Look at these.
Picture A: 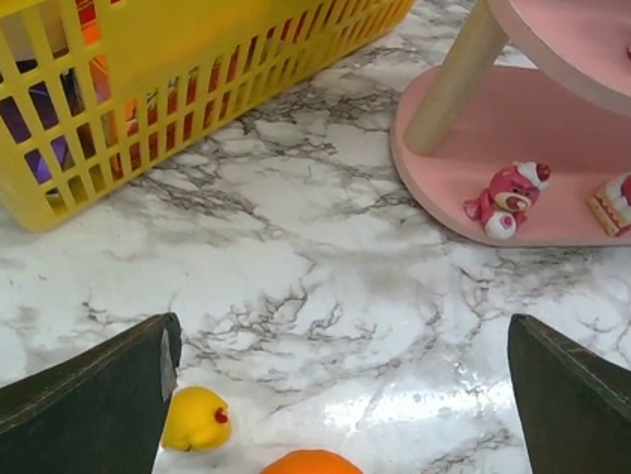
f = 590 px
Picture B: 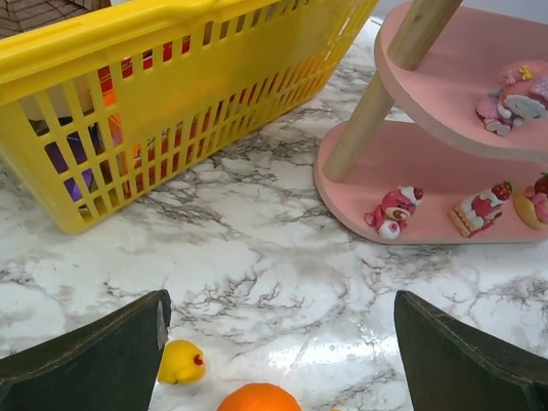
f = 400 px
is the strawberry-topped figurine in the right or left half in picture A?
right

